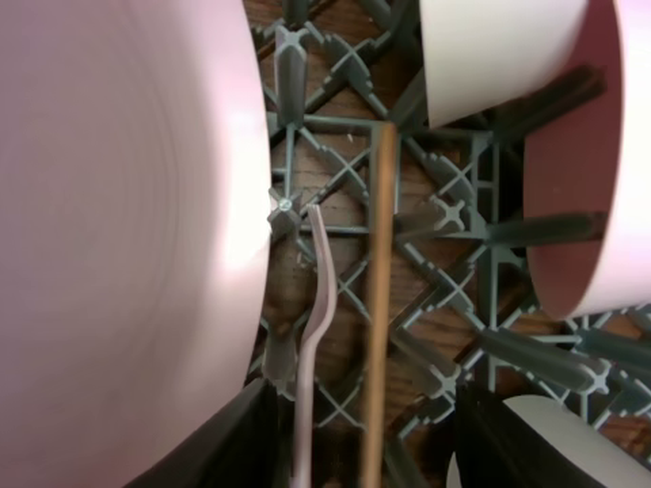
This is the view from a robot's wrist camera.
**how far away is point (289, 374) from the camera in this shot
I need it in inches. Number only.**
8.2

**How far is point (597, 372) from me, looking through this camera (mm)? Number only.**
138

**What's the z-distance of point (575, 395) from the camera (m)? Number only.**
0.220

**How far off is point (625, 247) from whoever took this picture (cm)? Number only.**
10.8

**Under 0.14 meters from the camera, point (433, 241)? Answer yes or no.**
no

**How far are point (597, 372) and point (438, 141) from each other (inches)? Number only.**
5.0

